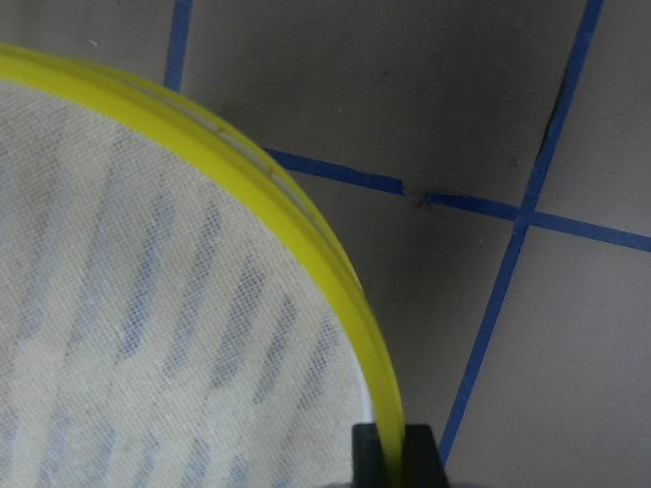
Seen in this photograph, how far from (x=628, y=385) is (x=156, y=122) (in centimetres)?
41.0

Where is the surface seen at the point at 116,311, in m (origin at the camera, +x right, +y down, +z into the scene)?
(-0.059, 0.019, 0.162)

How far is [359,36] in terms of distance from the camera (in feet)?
1.112

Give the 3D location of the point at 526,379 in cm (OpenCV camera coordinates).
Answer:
(14.7, 10.0, 40.7)

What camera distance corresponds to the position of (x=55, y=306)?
16.0 centimetres

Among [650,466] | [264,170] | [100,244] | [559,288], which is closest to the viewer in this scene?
[264,170]

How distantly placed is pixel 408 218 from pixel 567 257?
114mm

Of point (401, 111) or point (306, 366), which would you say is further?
point (401, 111)

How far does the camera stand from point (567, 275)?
1.258ft

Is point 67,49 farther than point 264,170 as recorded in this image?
Yes

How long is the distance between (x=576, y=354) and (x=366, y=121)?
22.7 centimetres

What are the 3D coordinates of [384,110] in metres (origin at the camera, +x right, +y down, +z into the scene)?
(0.037, -0.083, 0.351)

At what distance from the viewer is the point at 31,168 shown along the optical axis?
14.9 centimetres

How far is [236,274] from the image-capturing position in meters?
0.160

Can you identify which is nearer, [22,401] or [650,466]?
[22,401]

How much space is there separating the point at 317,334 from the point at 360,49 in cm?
23.0

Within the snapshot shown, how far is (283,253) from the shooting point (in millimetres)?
156

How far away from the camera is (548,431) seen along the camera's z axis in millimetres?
419

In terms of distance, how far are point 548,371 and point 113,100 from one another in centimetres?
37.3

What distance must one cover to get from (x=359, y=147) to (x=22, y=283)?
0.775 feet

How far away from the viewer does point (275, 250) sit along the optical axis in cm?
15.6

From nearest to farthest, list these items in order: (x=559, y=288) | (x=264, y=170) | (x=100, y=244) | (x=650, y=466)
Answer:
(x=264, y=170) < (x=100, y=244) < (x=559, y=288) < (x=650, y=466)

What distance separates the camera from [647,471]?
431mm
